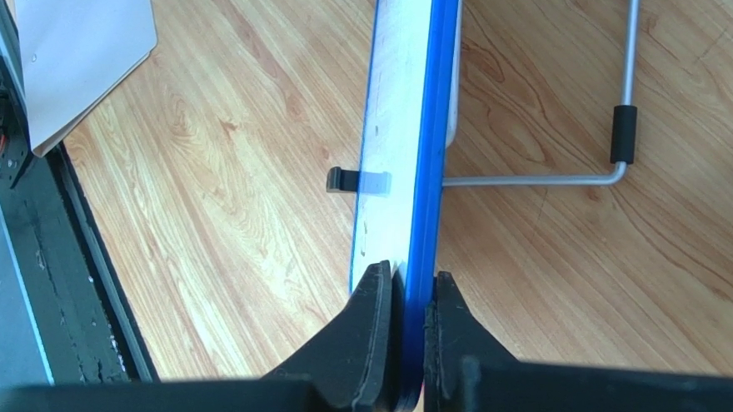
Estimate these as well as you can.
[request] i need the depth for the surface at column 625, row 37
Report lengths in cm. Round it. Digits only.
[reply] 25
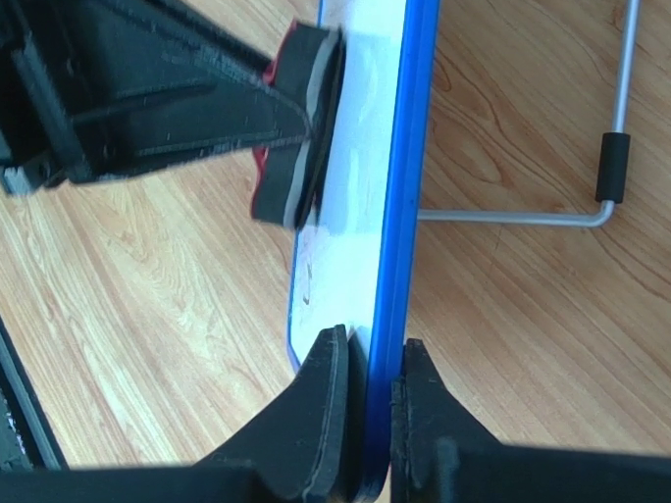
[request] i need the depth for the surface at column 260, row 323
Report lengths in cm. Round it. Digits only.
[reply] 36
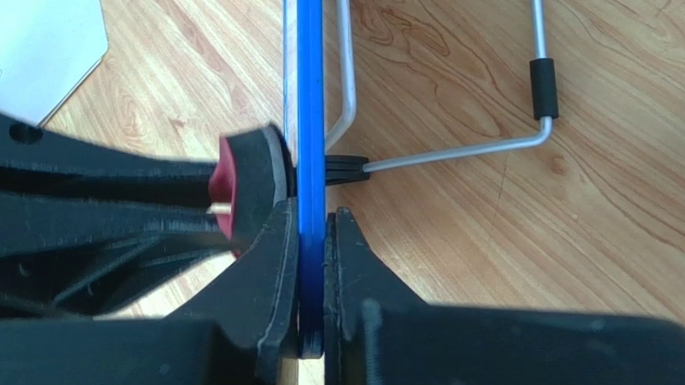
[request] i need the depth for the surface at column 573, row 168
Report lengths in cm. Round it. Digits only.
[reply] 25
